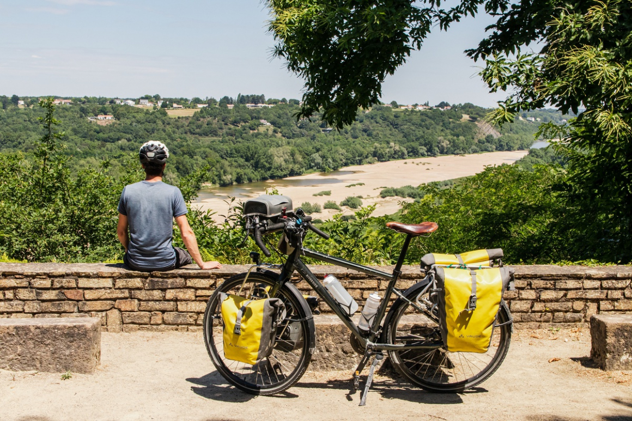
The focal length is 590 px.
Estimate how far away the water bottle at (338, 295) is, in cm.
370.1
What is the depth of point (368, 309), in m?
3.713
